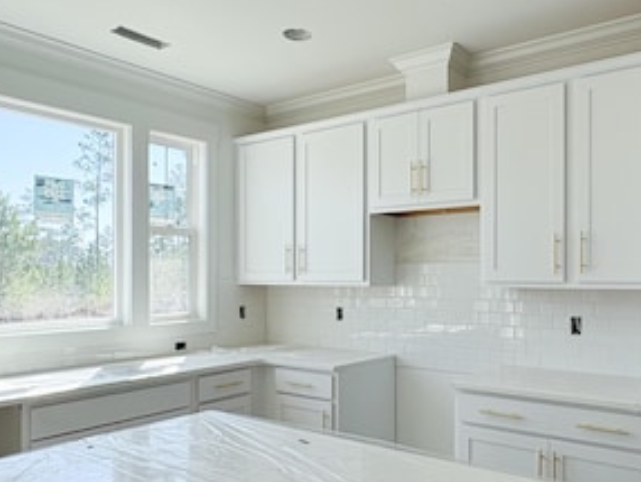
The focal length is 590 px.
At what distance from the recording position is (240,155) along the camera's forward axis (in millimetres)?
4544

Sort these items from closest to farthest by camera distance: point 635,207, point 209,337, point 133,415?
point 635,207, point 133,415, point 209,337

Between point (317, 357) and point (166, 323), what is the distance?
107 centimetres

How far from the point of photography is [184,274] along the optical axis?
4356 millimetres

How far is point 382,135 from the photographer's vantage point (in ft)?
12.1

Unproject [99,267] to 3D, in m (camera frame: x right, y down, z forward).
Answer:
(-1.37, 0.19, 3.85)

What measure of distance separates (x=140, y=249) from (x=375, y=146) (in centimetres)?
166

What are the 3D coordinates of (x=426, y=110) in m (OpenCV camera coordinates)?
(0.63, -0.74, 3.45)

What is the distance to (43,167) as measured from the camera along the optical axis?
3.64 m

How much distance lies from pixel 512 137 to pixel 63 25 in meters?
2.44

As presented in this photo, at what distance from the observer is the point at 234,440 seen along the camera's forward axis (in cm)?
202

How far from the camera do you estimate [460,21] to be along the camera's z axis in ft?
10.3

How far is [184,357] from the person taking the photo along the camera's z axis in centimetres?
392

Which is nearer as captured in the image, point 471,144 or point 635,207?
point 635,207

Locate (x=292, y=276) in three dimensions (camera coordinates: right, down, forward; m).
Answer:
(-0.18, 0.26, 4.14)

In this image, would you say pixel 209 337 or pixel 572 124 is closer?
pixel 572 124

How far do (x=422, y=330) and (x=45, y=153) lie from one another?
2515mm

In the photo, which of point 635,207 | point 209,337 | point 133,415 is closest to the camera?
point 635,207

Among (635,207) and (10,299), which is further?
(10,299)

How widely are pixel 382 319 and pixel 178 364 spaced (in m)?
1.35

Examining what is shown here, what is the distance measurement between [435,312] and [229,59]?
2025mm

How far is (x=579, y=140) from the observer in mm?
2811

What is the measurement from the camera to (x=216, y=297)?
438 cm
